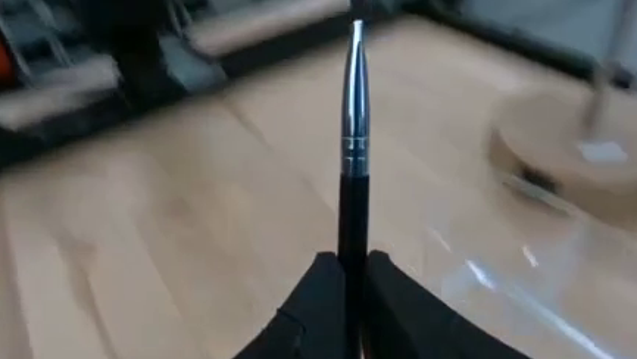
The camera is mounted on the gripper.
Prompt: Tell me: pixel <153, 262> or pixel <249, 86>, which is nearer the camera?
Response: Pixel <153, 262>.

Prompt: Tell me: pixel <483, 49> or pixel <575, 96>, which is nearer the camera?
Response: Pixel <575, 96>.

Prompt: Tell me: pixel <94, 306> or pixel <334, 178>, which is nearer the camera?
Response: Pixel <94, 306>.

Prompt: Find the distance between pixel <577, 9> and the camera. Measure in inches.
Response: About 103.1 inches.

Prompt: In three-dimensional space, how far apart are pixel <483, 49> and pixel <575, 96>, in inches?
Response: About 6.9 inches.

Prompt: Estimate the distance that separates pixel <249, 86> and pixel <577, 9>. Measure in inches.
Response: About 105.1 inches.

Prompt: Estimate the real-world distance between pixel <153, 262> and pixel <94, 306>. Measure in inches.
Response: About 2.0 inches.

